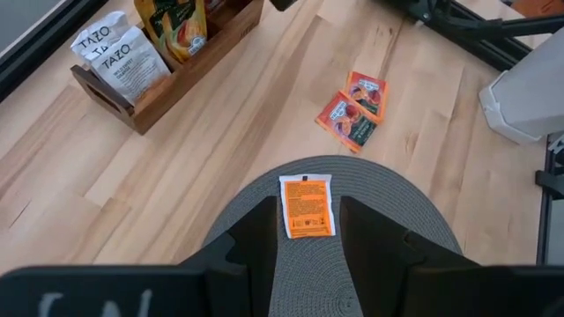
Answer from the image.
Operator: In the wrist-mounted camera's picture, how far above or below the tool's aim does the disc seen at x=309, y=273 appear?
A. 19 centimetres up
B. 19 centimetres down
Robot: B
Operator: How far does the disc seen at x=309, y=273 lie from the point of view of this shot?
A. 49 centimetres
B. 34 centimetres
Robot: B
